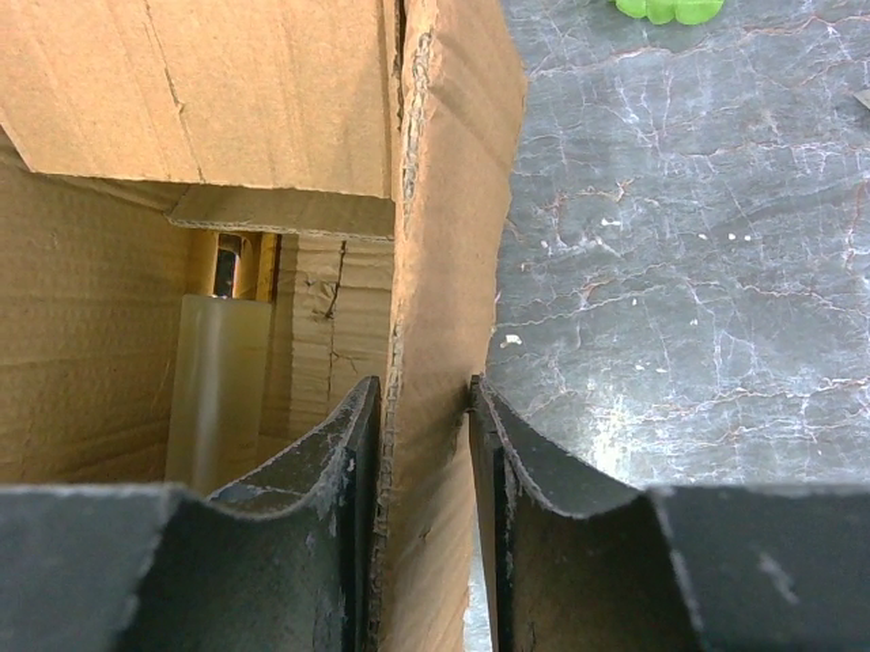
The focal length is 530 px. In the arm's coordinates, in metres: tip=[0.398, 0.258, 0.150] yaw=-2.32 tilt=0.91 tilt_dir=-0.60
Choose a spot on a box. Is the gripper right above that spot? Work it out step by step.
Box: pixel (348, 128)
Spot straight below the gripper: (424, 391)
Gap right in the picture ≈ -0.019 m
Gap up in the picture ≈ 0.074 m
Picture right, in the arm's axes = (cos(yaw), sin(yaw)) = (cos(-2.32), sin(-2.32)) = (-0.681, -0.732)
Picture up, in the arm's axes = (-sin(yaw), cos(yaw)) = (0.732, -0.681)
Move = gap right · picture right + gap up · picture up = -0.019 · (-0.681, -0.732) + 0.074 · (0.732, -0.681) = (0.067, -0.036) m
New position = tip + move = (0.398, 0.258) + (0.067, -0.036) = (0.465, 0.222) m
Length of the move = √(0.067² + (-0.036)²) = 0.076 m
Lined up (within 0.02 m)? 0.076 ≥ 0.02, so no
